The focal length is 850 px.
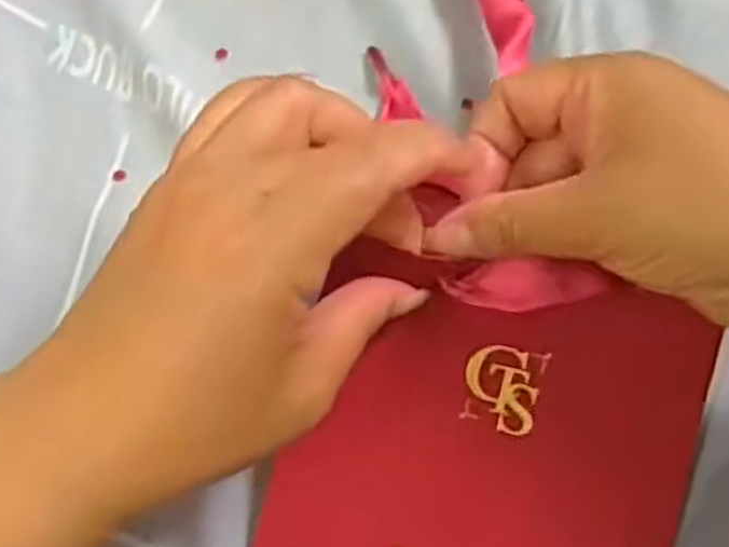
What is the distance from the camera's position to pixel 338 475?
0.300 meters

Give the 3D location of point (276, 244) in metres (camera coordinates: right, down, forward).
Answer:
(-0.021, -0.007, 0.207)

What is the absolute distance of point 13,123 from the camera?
0.354m

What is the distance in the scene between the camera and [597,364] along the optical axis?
0.294 m

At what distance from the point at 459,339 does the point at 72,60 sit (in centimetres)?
20.5

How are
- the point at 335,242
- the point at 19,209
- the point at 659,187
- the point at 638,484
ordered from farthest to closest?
the point at 19,209, the point at 638,484, the point at 659,187, the point at 335,242

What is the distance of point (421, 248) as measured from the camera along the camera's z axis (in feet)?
0.869

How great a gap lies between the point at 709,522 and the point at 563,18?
0.669ft

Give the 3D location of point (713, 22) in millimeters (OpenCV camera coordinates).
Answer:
(149, -107, 354)

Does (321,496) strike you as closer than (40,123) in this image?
Yes

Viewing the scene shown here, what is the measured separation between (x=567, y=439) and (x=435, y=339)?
2.30 inches

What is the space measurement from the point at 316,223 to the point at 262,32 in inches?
7.14

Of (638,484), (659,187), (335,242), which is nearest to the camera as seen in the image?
(335,242)

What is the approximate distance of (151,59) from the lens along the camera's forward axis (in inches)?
13.90

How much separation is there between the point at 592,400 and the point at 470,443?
0.045m

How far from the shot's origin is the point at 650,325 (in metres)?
0.294

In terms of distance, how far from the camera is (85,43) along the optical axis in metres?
0.366

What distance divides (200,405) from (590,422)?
0.146m

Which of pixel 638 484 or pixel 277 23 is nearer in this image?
pixel 638 484

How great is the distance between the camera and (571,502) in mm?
294

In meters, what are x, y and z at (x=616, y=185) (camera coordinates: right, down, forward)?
(0.072, -0.025, 0.240)

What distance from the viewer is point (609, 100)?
246 mm
